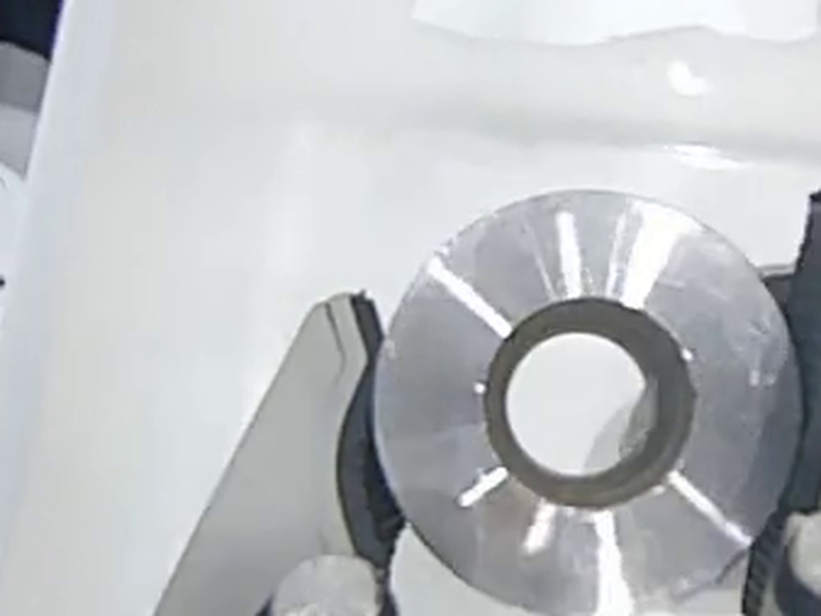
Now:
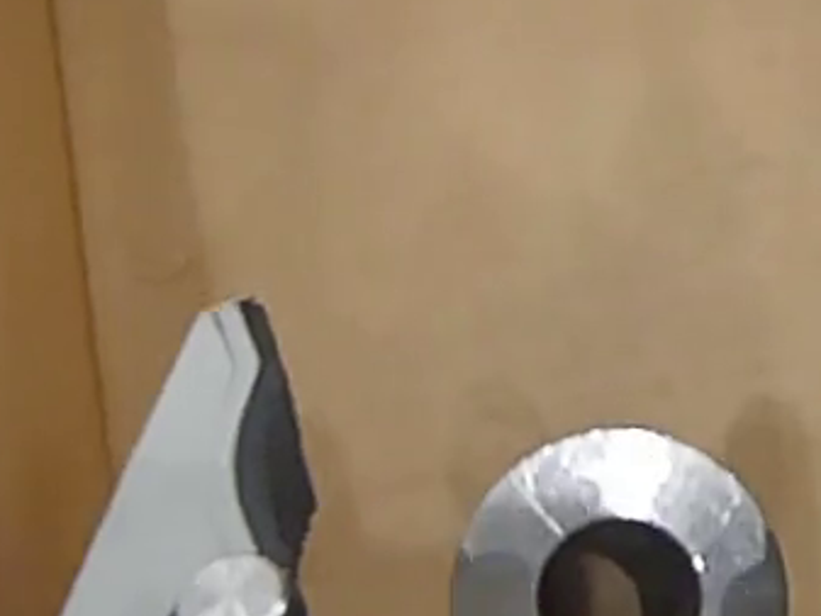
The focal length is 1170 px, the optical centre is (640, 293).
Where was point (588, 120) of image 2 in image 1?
out of view
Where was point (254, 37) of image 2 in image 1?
out of view
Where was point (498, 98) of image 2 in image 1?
out of view
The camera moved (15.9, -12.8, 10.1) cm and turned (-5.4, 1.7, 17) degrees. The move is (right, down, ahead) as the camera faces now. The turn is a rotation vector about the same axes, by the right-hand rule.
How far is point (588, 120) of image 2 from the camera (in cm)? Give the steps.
Same point in image 1: out of view, so can't triangulate
Depth by eye ≈ 19.1 cm
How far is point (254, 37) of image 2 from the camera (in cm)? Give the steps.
Same point in image 1: out of view, so can't triangulate
Depth by eye ≈ 19.3 cm
